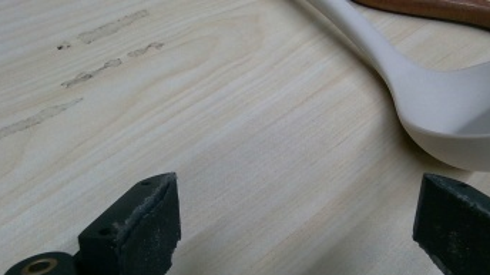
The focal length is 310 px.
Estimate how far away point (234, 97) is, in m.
0.15
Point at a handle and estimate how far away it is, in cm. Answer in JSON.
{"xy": [389, 61], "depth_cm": 16.0}
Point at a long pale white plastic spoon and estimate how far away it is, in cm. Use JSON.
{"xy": [485, 114], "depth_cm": 15.5}
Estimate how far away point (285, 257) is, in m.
0.12
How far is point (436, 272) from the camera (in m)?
0.12
